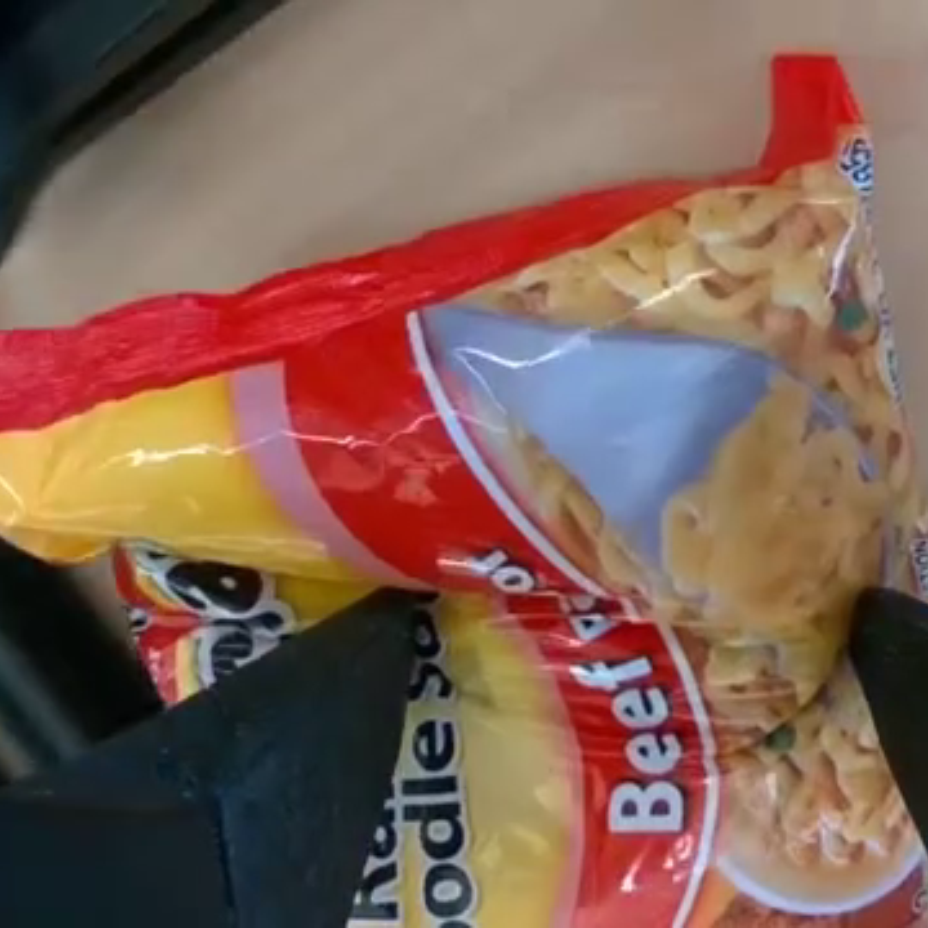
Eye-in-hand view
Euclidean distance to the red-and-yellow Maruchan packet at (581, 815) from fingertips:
2.5 centimetres.
